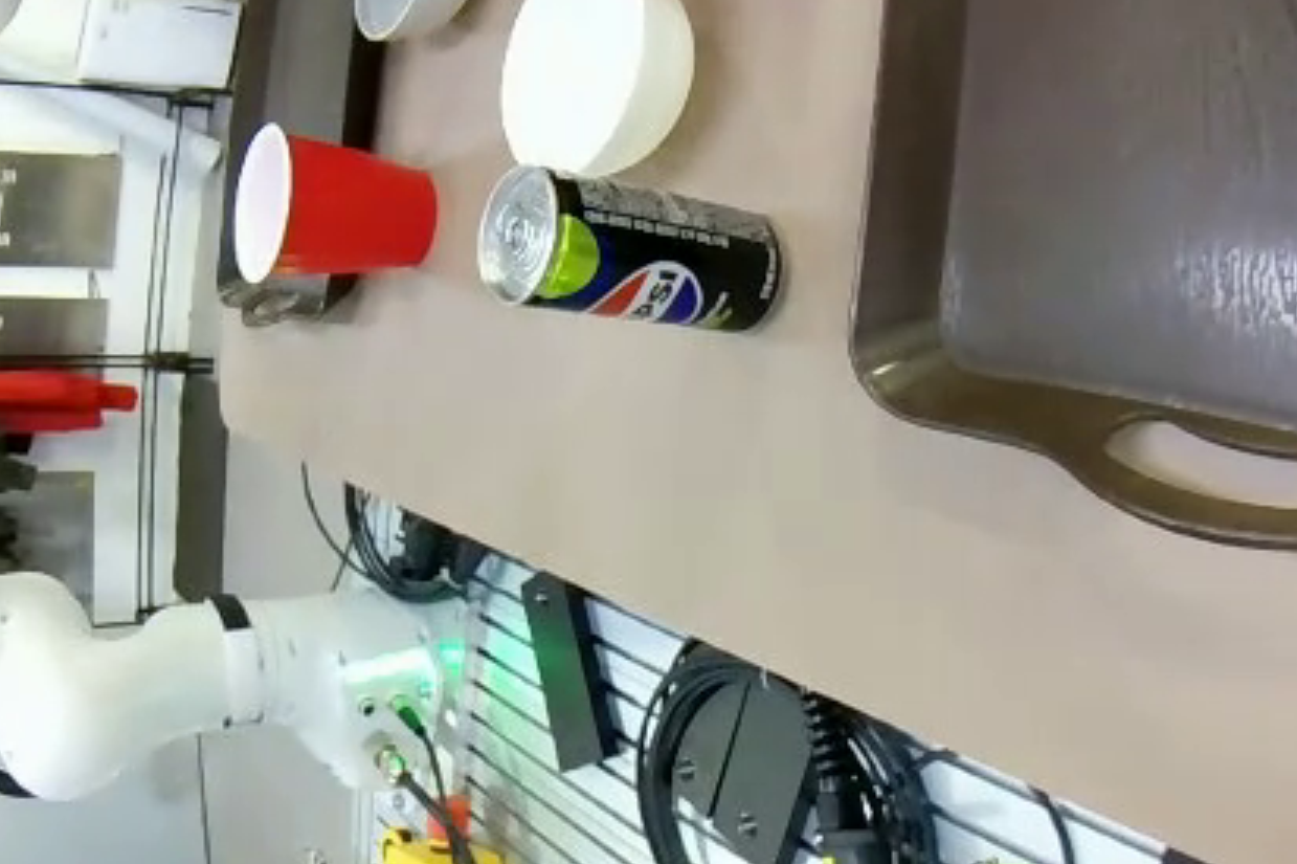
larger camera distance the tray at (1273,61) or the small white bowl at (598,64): The small white bowl
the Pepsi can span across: 4.8cm
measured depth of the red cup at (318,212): 64.8cm
